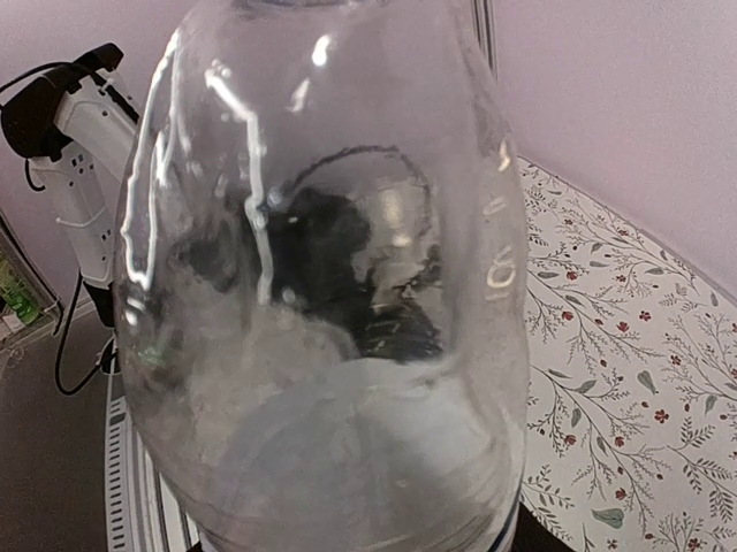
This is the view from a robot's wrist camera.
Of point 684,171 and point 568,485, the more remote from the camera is point 684,171.
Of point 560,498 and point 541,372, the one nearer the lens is point 560,498.
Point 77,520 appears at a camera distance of 12.7 inches.
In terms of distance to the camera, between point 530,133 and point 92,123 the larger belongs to point 530,133.
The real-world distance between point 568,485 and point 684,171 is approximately 17.8 inches.
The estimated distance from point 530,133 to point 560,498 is 26.4 inches.
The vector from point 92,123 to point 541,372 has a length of 20.0 inches.
